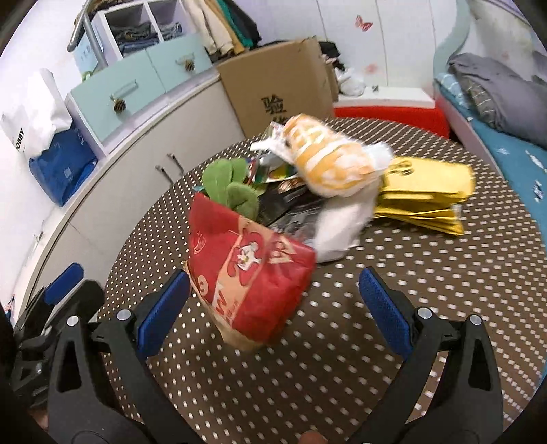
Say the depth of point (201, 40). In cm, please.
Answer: 78.9 cm
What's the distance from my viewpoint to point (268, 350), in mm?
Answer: 131 mm
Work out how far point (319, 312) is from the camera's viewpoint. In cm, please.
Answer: 14.1 cm
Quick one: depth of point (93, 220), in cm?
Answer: 44.1 cm
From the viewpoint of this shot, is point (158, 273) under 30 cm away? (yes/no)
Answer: Yes
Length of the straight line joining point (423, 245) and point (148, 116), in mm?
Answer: 920 mm
